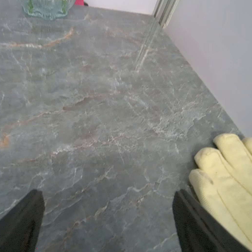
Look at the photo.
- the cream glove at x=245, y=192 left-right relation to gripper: right
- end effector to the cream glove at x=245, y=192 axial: 57 millimeters
